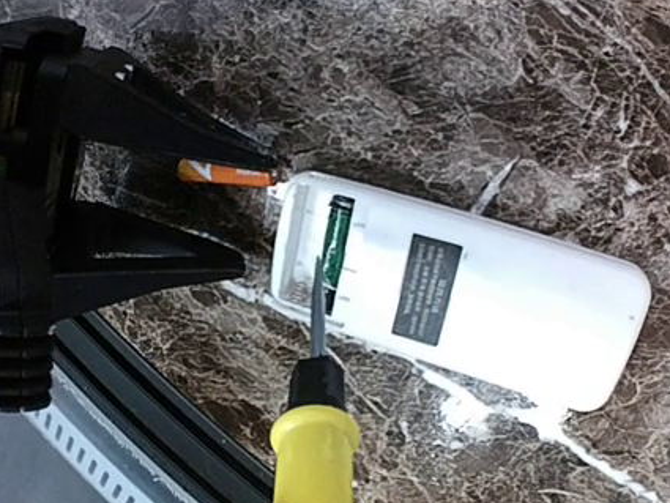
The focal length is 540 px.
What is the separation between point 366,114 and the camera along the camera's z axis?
0.189 meters

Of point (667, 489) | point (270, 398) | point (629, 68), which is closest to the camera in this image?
point (629, 68)

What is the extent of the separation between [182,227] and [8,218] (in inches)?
5.05

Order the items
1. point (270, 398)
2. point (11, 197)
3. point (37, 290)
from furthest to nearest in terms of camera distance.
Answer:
point (270, 398) → point (11, 197) → point (37, 290)

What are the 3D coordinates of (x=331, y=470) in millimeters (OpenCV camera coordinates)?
(0, 41, 95)

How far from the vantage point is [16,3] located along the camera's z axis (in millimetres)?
238

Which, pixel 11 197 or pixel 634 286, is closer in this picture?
pixel 11 197

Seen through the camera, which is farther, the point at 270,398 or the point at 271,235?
the point at 270,398

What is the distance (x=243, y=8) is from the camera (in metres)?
0.195

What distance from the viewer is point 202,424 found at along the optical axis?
10.08 inches

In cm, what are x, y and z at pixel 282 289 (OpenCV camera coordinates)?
(-2.0, 1.4, 20.3)

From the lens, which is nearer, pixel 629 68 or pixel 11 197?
pixel 11 197

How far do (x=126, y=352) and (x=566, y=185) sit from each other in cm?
22.1

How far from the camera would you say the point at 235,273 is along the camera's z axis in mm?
201

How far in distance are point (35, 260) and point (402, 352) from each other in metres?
0.129

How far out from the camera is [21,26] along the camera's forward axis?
0.136 m

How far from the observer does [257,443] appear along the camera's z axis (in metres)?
0.246

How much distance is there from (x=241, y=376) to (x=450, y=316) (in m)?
0.107

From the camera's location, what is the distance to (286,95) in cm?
19.8

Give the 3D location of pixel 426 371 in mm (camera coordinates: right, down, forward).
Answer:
(36, 46, 205)

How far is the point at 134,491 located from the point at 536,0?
0.324 metres

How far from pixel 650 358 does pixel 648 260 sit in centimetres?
3.7

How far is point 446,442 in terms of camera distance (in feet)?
0.687
